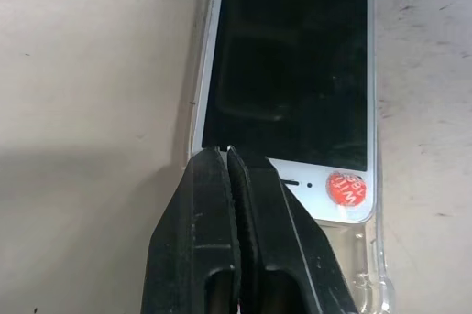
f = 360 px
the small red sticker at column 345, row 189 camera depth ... 10.1 centimeters
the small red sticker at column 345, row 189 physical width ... 1.1 centimeters
